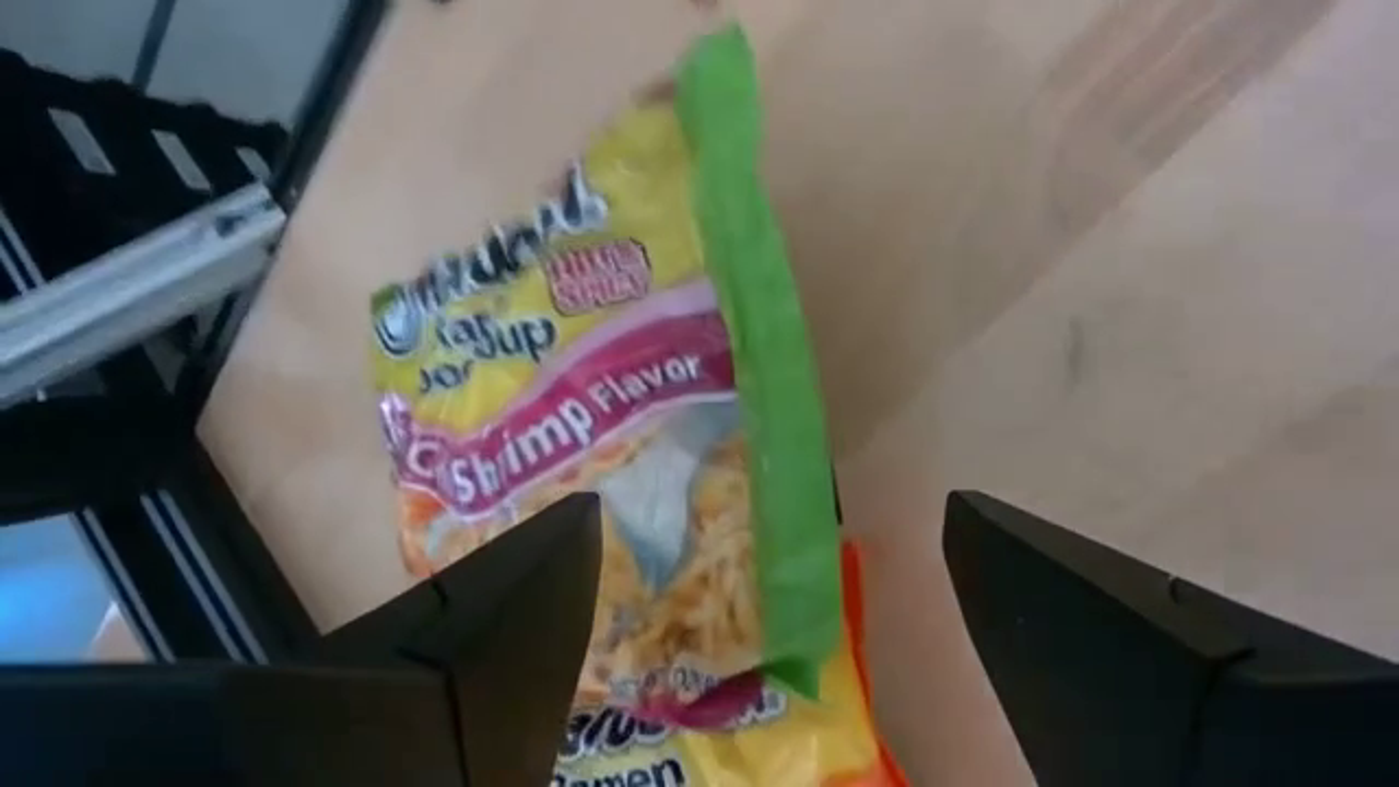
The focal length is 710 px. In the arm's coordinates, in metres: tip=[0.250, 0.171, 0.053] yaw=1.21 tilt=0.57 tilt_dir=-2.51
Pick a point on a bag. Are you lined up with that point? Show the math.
Bag: at (595, 353)
Where the gripper would land: (800, 503)
Error right in the image ~ -0.036 m
Error up in the image ~ 0.026 m
Image right, in the arm's axes = (cos(yaw), sin(yaw)) = (cos(1.21), sin(1.21)) = (0.353, 0.936)
Image up, in the arm's axes = (-sin(yaw), cos(yaw)) = (-0.936, 0.353)
Move = error right * image right + error up * image up = -0.036 * (0.353, 0.936) + 0.026 * (-0.936, 0.353) = (-0.037, -0.025) m
New position = tip + move = (0.250, 0.171) + (-0.037, -0.025) = (0.213, 0.146) m
Length of the move = sqrt((-0.037)**2 + (-0.025)**2) = 0.045 m
Lined up (within 0.02 m)? 0.045 >= 0.02, so no
